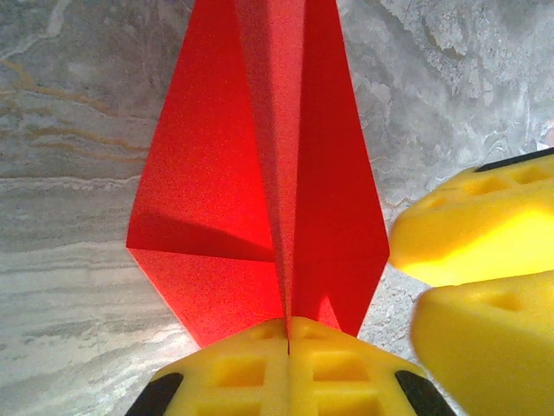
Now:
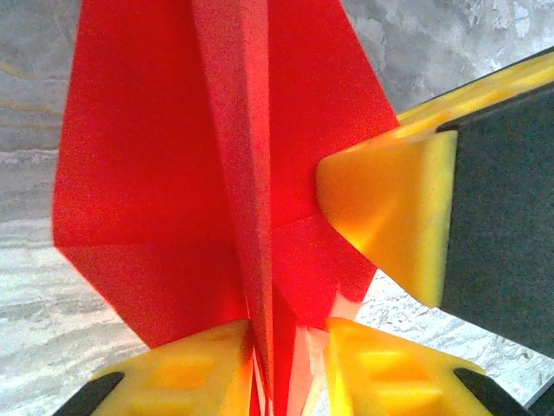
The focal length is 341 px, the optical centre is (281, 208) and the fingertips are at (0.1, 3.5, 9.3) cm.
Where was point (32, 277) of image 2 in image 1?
[88, 297]
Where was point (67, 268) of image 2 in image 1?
[119, 288]
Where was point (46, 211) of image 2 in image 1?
[110, 234]
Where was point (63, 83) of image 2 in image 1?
[142, 122]
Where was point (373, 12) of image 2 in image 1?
[384, 78]
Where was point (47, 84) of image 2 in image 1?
[127, 121]
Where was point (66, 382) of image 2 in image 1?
[102, 400]
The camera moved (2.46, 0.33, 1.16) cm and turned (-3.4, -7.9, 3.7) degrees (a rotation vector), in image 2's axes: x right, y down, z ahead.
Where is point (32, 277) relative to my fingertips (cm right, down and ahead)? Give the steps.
In image 1: (88, 297)
Lens distortion: small
Without the rotation = (88, 297) rotated by (3.4, 7.9, -3.7) degrees = (153, 281)
Disparity in x = 153 - 32 = 121 px
Pixels from centre = 153 - 281 = -128 px
Depth = (focal length * move right - pixels from centre * move ahead) / disparity = (341 * 2.46 - (-128) * 1.16) / 121 = (838.86 - (-148.48)) / 121 = 987.34 / 121 = 8.2 cm
Right of the camera = (x - centre x) * depth / focal length = (32 - 281) * 8.2 / 341 = -6.0 cm
Down from the camera = (y - centre y) * depth / focal length = (277 - 208) * 8.2 / 341 = 1.7 cm
From the fingertips = (right, down, depth) - fingertips = (-6.0, 1.7, 8.2) - (0.1, 3.5, 9.3) = (-6.1, -1.8, -1.1) cm
If I closed now, would that point be between the fingertips? no
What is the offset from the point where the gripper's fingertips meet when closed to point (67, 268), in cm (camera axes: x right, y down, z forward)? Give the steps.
In image 1: (119, 288)
Lens distortion: small
Without the rotation = (119, 288) rotated by (3.4, 7.9, -3.7) degrees = (179, 271)
Disparity in x = 179 - 67 = 112 px
Pixels from centre = 179 - 281 = -102 px
Depth = (focal length * move right - pixels from centre * move ahead) / disparity = (341 * 2.46 - (-102) * 1.16) / 112 = (838.86 - (-118.32)) / 112 = 957.18 / 112 = 8.5 cm
Right of the camera = (x - centre x) * depth / focal length = (67 - 281) * 8.5 / 341 = -5.3 cm
Down from the camera = (y - centre y) * depth / focal length = (268 - 208) * 8.5 / 341 = 1.5 cm
From the fingertips = (right, down, depth) - fingertips = (-5.3, 1.5, 8.5) - (0.1, 3.5, 9.3) = (-5.4, -2.0, -0.8) cm
If I closed now, would that point be between the fingertips? no
